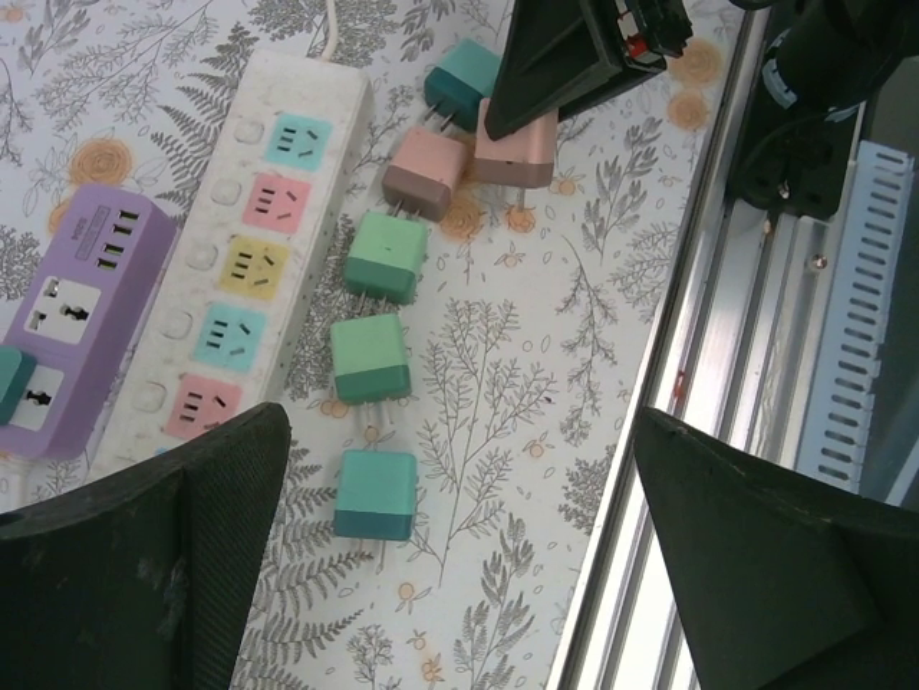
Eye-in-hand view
To bring the purple power strip to the teal plug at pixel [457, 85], is the motion to the right or to the left in the image? Format: JSON
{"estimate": "right"}
Moving 4 inches along the pointing direction, do the gripper's fingertips undershoot the purple power strip? Format: JSON
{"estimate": true}
Compared to the purple power strip, is the teal plug down or up on screen? Format: JSON
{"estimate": "up"}
